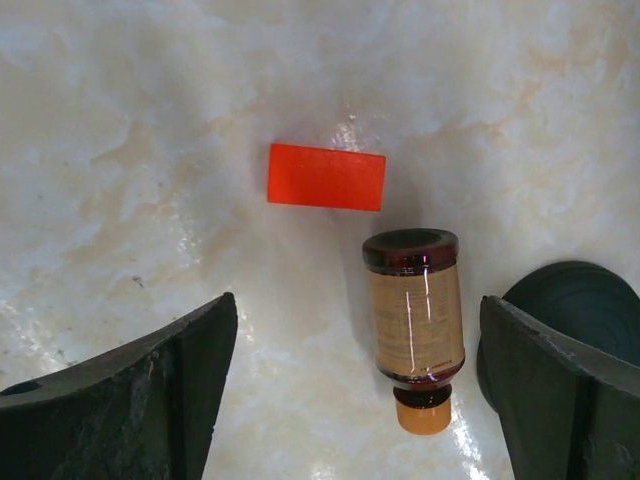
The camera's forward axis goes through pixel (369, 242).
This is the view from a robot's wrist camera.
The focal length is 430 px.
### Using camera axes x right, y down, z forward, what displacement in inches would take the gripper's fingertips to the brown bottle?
(0.8, -0.6, 1.5)

